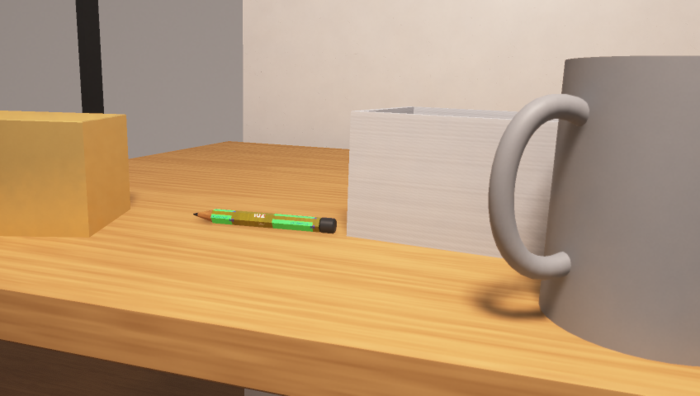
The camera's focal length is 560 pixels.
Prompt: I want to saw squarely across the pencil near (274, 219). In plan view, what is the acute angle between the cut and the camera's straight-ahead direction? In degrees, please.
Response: 11°

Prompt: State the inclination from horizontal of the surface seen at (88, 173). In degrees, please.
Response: 90°

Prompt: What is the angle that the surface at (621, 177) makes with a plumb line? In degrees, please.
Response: 0°

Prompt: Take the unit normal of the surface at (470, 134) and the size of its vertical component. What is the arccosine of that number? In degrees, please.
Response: 90°

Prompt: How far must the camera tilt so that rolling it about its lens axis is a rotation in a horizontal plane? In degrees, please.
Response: 78°

